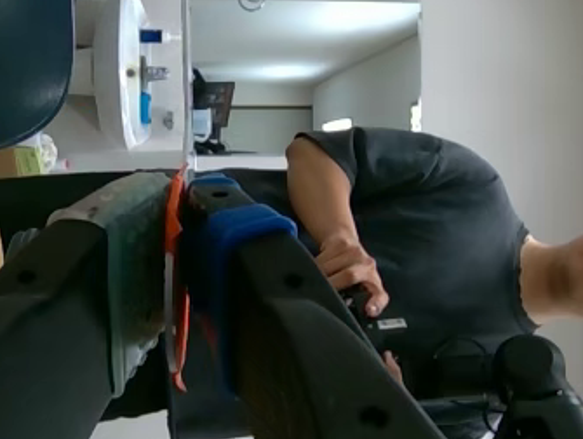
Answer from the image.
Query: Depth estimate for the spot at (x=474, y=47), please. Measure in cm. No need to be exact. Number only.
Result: 263
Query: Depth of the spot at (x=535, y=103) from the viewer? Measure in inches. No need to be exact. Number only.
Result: 105
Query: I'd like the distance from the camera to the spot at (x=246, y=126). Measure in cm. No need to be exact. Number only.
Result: 316
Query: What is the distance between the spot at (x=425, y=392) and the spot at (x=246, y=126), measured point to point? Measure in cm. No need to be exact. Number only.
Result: 226
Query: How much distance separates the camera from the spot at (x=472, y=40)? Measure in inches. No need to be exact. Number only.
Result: 103
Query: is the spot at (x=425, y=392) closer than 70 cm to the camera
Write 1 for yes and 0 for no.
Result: 0
